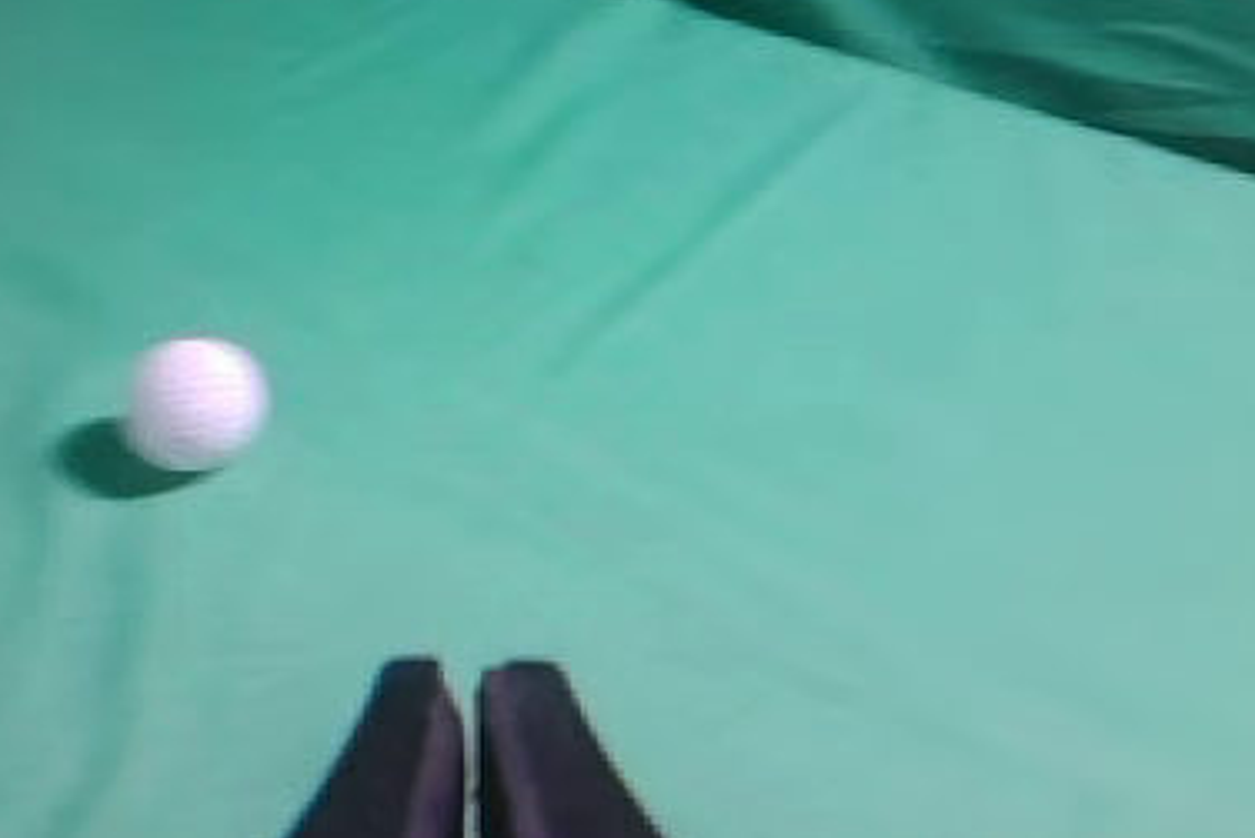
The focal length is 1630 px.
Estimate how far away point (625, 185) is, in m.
0.666
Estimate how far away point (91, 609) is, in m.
0.461
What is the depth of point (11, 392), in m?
0.542
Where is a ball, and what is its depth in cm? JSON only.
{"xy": [201, 398], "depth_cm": 48.9}
